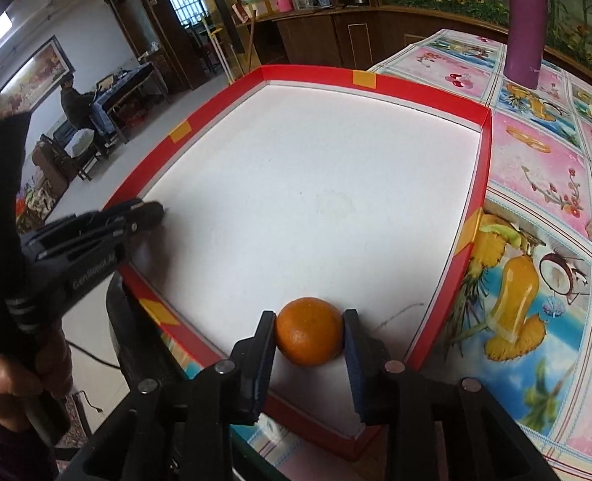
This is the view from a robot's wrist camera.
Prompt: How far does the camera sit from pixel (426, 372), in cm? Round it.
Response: It's about 10 cm away.

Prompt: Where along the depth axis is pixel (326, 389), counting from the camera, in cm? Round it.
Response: Somewhere near 11 cm.

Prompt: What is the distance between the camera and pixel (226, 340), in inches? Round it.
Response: Roughly 5 in.

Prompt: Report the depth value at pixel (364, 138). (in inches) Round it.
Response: Somewhere near 7 in.

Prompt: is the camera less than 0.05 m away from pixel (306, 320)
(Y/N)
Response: N

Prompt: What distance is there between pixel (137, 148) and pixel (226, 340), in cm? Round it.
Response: Close to 298 cm.

